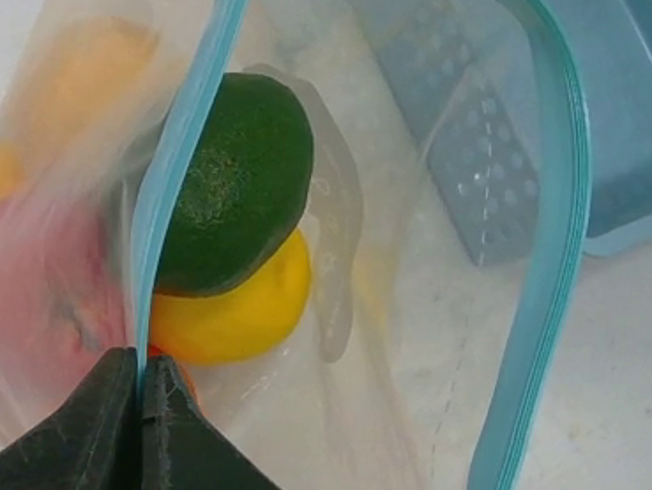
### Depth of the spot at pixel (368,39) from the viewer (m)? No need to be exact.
around 0.46 m

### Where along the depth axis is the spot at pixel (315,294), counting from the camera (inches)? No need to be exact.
around 16 in

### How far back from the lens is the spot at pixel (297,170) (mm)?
around 253 mm

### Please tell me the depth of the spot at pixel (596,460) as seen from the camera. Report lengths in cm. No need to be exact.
around 46 cm

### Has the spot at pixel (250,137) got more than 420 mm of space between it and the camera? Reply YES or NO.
NO

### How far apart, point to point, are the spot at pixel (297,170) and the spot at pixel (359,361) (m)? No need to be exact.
around 0.19 m

